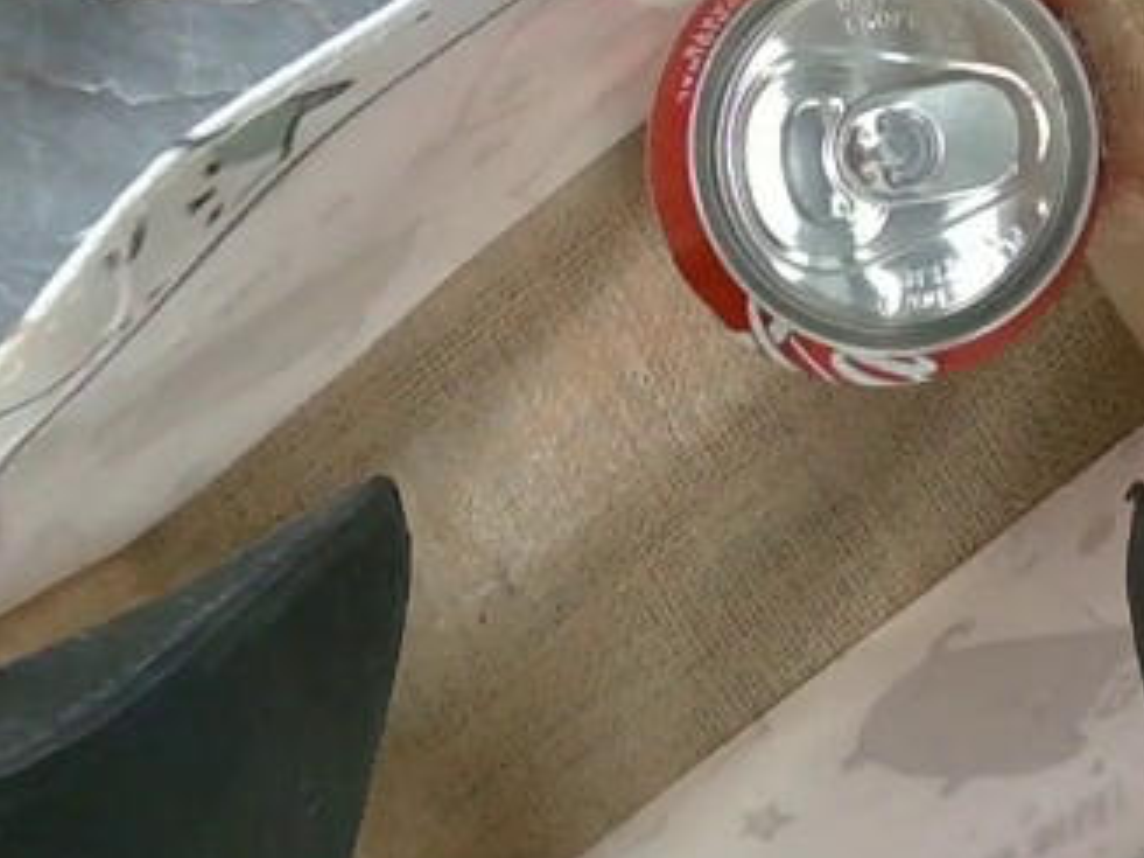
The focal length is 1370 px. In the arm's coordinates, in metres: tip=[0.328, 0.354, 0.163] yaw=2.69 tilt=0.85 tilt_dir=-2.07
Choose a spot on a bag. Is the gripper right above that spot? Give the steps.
Bag: pixel (537, 390)
Where the gripper would land: (733, 428)
Gap right in the image ≈ -0.042 m
Gap up in the image ≈ 0.009 m
Image right, in the arm's axes = (cos(yaw), sin(yaw)) = (cos(2.69), sin(2.69)) = (-0.900, 0.436)
Image up, in the arm's axes = (-sin(yaw), cos(yaw)) = (-0.436, -0.900)
Move = gap right × image right + gap up × image up = -0.042 × (-0.900, 0.436) + 0.009 × (-0.436, -0.900) = (0.034, -0.026) m
Target = tip + move = (0.328, 0.354) + (0.034, -0.026) = (0.362, 0.328) m
Distance to move = √(0.034² + (-0.026)²) = 0.043 m
Lined up (within 0.02 m)? 0.043 ≥ 0.02, so no
